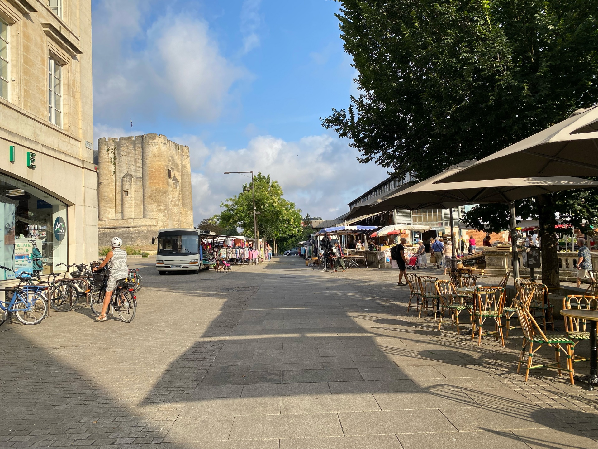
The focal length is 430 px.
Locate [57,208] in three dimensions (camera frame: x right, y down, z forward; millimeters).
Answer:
(-6893, -448, 12312)

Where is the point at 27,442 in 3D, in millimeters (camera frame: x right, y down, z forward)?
(-2172, 1746, 3457)

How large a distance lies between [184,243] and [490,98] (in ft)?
64.7

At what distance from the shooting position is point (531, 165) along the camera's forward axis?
6398 mm

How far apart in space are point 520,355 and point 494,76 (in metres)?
4.97

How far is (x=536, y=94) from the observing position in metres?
7.14

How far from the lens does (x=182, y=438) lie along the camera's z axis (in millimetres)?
3447

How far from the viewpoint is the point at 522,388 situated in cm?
439

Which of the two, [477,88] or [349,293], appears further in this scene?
[349,293]

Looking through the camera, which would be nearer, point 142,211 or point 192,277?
point 192,277

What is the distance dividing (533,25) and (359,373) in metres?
6.47

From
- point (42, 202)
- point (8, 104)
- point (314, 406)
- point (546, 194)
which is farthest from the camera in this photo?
point (42, 202)

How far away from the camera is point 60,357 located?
6.18 m

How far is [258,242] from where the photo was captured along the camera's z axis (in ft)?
144

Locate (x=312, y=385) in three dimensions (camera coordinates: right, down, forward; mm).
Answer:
(145, 1720, 4629)

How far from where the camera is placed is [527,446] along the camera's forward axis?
3.15 m

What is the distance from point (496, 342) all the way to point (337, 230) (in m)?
18.9

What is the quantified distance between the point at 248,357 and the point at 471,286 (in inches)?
179

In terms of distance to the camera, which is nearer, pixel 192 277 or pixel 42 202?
pixel 42 202

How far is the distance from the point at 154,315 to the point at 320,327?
13.9 feet

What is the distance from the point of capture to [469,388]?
439 centimetres

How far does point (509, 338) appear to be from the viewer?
260 inches

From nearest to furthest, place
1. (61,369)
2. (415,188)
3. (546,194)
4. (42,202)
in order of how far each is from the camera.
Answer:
(61,369) → (415,188) → (546,194) → (42,202)
